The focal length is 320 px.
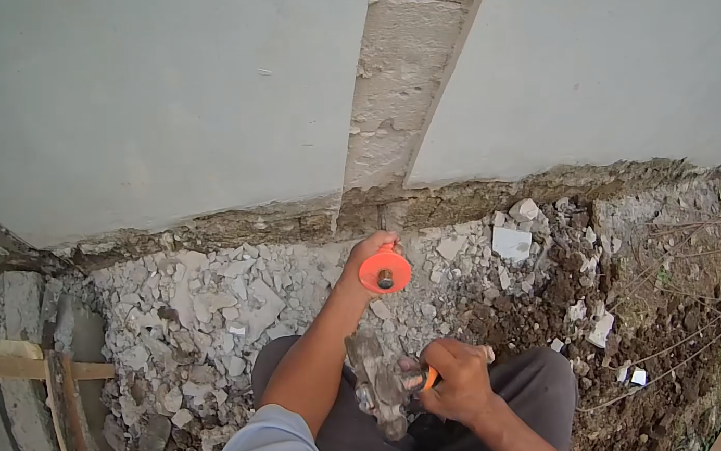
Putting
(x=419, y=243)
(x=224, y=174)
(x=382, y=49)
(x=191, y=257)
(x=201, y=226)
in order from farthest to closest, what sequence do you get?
(x=419, y=243)
(x=191, y=257)
(x=201, y=226)
(x=224, y=174)
(x=382, y=49)

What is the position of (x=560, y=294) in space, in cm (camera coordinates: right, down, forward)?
(46.4, 16.8, 63.9)

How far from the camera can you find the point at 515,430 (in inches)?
11.81

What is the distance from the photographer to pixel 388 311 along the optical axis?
75.9 cm

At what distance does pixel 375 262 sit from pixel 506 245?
0.450 m

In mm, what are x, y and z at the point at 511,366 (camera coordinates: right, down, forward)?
(280, 275, 523)

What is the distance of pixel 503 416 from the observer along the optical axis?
31.5 centimetres

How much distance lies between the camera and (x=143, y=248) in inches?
21.81

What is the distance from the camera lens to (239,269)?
60.6 cm

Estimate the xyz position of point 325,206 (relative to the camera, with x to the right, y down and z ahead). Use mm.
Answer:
(-60, -32, 545)

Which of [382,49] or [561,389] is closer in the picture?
[382,49]

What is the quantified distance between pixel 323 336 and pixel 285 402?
0.379ft

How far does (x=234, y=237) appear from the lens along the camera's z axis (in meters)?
0.604

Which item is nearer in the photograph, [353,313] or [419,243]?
[353,313]

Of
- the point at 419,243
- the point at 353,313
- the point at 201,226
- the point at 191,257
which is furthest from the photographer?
the point at 419,243

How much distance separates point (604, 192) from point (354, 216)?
815 mm

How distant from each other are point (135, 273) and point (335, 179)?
1.652 feet

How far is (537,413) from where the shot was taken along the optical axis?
0.418 metres

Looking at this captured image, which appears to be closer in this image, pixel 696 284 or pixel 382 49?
pixel 382 49

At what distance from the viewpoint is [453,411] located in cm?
31.7

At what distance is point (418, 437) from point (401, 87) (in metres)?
0.681

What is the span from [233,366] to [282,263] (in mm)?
242

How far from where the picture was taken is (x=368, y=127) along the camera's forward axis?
41.0cm
